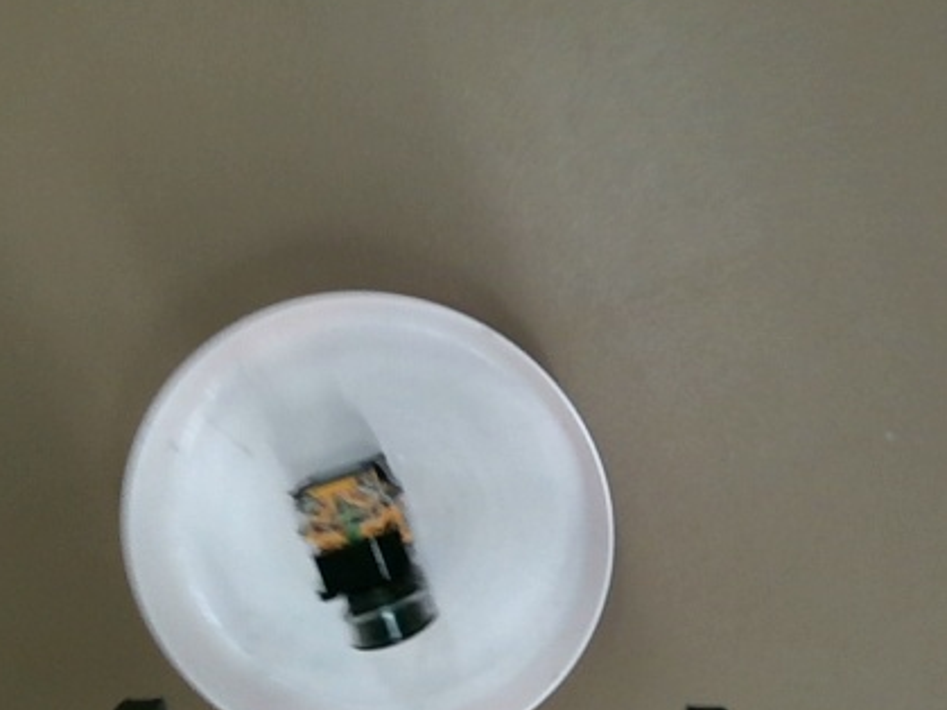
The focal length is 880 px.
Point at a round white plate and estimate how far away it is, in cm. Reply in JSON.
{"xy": [317, 383], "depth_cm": 33.0}
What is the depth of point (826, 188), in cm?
31.7
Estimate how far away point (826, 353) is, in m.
0.327
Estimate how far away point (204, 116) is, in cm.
31.9
